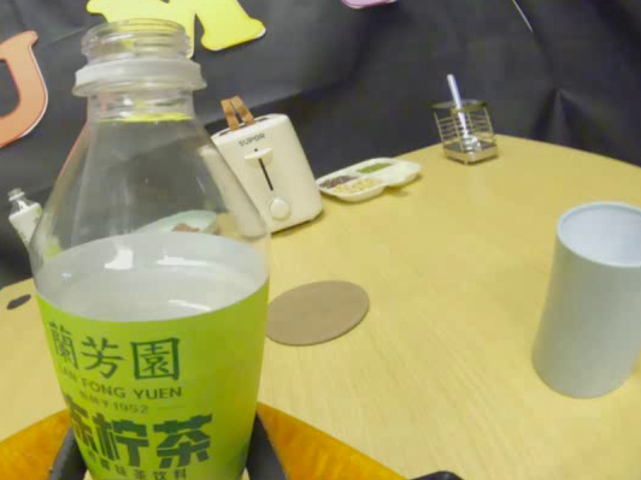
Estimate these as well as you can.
Which is further off, the coaster @ 318,312 or the surface at 357,5?
A) the coaster @ 318,312
B) the surface at 357,5
B
Depth estimate for the bottle @ 152,316, please.
A) 2 centimetres
B) 5 centimetres
C) 7 centimetres
D) 3 centimetres
C
From the camera, how far is the surface at 323,149?
A) 694 centimetres
B) 82 centimetres
C) 340 centimetres
D) 167 centimetres
B
How much more distant than the surface at 413,475 is the surface at 34,146?
A) 26 centimetres
B) 7 centimetres
C) 48 centimetres
D) 14 centimetres
C
What's the range from the camera to the table @ 447,377?
A) 24 centimetres
B) 12 centimetres
C) 6 centimetres
D) 3 centimetres
A
closer one? the toaster @ 269,167 / the surface at 458,338
A) the toaster @ 269,167
B) the surface at 458,338
B
I need to know which of the surface at 466,84 and the surface at 109,310 is farther from the camera.
A) the surface at 466,84
B) the surface at 109,310
A
